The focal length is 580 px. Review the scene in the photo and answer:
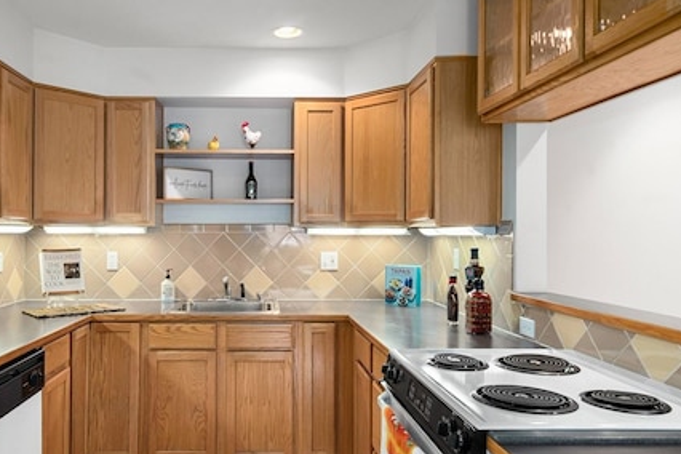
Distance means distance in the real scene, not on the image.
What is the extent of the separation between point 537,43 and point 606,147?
720mm

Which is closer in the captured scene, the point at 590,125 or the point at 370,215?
the point at 590,125

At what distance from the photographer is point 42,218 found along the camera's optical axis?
10.2 ft

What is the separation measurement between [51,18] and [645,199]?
2979mm

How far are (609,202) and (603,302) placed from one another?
0.43m

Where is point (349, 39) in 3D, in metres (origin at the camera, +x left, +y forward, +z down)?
(-0.04, 3.39, -1.10)

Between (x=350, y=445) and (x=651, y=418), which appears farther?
(x=350, y=445)

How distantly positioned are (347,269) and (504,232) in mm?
1329

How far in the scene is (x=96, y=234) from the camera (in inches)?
141

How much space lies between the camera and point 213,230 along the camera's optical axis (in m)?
3.71

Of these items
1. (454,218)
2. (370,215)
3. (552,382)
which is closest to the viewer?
(552,382)

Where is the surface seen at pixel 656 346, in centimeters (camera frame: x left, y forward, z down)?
(-91, 178, 35)

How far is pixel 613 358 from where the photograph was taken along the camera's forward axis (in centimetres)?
197

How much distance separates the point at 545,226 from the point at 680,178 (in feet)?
1.71

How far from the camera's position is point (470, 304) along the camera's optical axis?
2.63m

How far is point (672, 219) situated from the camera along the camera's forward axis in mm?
2444

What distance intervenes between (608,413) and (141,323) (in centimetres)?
237

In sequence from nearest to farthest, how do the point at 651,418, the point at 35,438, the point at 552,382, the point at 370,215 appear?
the point at 651,418, the point at 552,382, the point at 35,438, the point at 370,215

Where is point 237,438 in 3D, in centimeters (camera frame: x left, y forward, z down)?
(57, 312, 116)

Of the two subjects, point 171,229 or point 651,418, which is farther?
point 171,229

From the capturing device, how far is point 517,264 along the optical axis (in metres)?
2.57

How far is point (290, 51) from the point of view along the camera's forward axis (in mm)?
3549

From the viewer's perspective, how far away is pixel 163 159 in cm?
365
